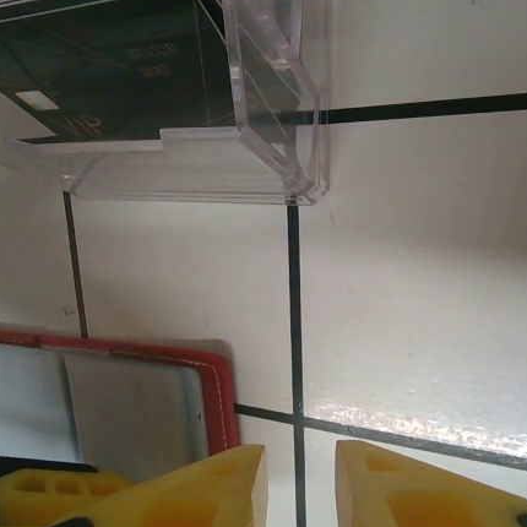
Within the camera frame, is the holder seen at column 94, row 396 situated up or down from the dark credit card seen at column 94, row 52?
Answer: down
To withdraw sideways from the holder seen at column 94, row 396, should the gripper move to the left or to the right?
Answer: right
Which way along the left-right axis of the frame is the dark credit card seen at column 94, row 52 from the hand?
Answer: left
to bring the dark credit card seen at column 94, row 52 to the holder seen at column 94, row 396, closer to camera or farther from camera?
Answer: farther
